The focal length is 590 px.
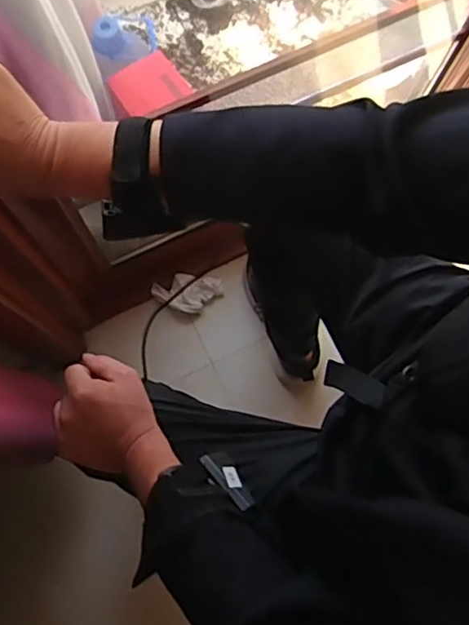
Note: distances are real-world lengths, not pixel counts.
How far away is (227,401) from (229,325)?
0.496 ft

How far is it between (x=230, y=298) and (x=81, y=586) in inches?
25.74

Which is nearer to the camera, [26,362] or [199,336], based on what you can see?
[26,362]

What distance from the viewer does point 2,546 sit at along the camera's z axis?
1168 millimetres

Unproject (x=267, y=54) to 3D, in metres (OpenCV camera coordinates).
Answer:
(0.078, -0.601, 1.375)

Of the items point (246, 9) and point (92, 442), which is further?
point (246, 9)

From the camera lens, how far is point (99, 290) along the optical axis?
3.740 feet

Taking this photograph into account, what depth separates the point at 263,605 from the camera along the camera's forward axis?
38.2 centimetres

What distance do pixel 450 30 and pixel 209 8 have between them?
55.7 cm

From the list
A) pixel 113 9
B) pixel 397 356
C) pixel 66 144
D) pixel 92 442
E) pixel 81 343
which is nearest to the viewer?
pixel 66 144

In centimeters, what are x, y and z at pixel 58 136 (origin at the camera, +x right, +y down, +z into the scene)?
(-12.7, -12.7, 42.6)

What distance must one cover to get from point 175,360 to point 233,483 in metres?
0.630

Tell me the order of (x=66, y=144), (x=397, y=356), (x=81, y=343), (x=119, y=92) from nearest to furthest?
1. (x=66, y=144)
2. (x=397, y=356)
3. (x=119, y=92)
4. (x=81, y=343)

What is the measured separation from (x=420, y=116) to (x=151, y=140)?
18.5cm

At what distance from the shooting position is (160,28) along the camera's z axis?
139.4cm

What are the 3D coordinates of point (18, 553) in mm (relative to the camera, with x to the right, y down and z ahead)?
(-427, 476, 1173)

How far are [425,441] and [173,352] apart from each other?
0.810 meters

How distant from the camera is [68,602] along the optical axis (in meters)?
1.180

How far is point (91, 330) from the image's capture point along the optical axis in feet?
3.845

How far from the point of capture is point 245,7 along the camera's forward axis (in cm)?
140.7

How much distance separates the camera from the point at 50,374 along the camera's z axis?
3.560ft

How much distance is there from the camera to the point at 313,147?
16.05 inches

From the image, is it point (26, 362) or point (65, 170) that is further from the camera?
point (26, 362)
